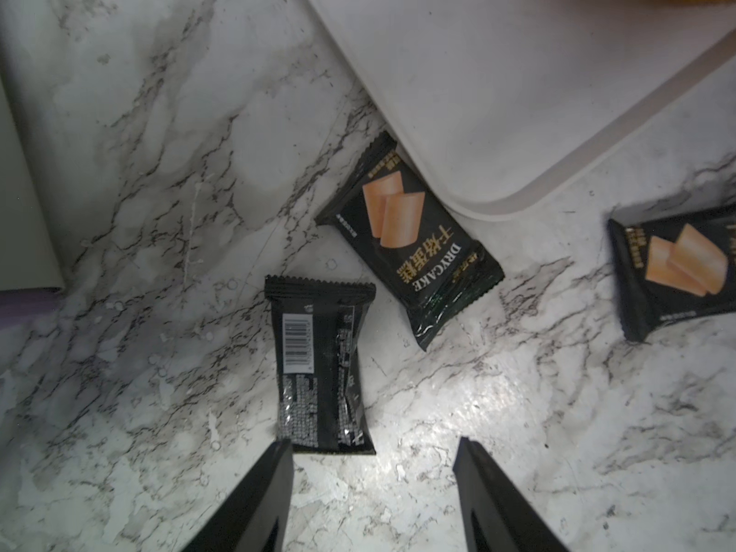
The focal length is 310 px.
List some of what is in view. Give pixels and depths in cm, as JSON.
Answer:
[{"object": "tray", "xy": [507, 101], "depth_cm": 13.9}]

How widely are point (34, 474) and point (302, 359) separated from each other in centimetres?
16.9

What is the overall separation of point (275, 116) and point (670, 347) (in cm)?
21.4

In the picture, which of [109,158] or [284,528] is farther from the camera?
[109,158]

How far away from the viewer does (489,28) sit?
0.14 metres

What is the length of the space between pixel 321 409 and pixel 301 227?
0.266ft

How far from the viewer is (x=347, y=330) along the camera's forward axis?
139mm

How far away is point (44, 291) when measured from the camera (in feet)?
0.47

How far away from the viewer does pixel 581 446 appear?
0.15 meters

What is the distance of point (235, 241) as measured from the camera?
0.502 ft

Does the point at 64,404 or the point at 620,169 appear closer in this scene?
the point at 620,169

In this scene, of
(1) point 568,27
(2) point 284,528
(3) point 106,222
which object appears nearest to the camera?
(2) point 284,528

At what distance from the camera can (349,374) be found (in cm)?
14.3

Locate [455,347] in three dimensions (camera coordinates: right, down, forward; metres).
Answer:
(0.043, 0.033, 0.151)

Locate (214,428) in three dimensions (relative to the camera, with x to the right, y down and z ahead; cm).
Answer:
(-8.1, 7.5, 16.0)

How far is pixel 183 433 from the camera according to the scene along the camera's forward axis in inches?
6.34

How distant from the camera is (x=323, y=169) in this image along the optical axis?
14.9 centimetres

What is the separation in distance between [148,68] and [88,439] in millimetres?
181
